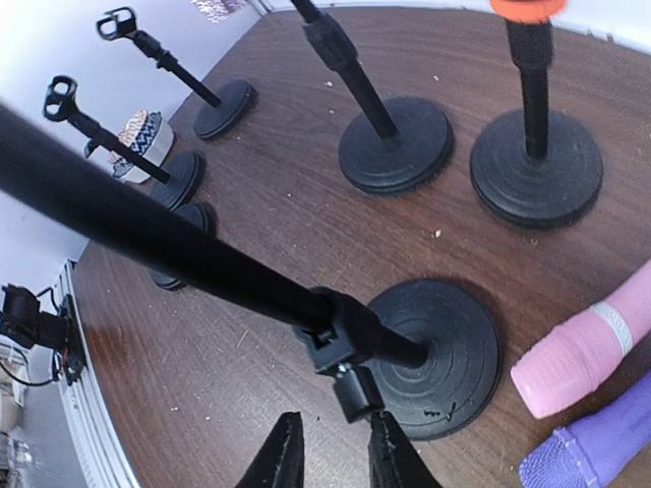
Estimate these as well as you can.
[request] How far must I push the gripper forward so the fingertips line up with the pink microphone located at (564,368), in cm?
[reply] 4.4 centimetres
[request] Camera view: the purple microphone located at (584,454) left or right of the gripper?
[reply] right
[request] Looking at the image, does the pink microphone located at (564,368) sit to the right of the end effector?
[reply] yes
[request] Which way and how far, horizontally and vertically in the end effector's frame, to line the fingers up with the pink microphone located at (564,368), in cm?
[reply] right 12.2 centimetres, down 3.3 centimetres
